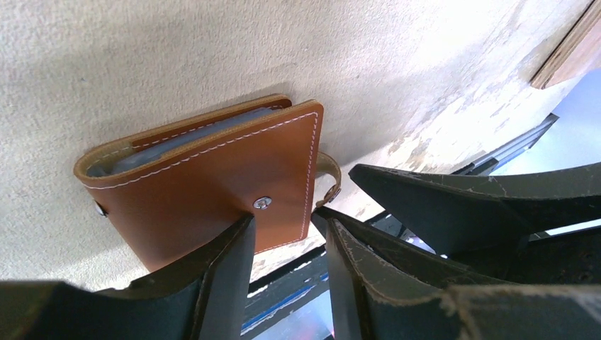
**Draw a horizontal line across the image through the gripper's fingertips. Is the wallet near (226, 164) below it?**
No.

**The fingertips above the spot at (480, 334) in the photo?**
Yes.

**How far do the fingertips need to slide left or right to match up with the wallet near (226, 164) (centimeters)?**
2.0 cm to the left.

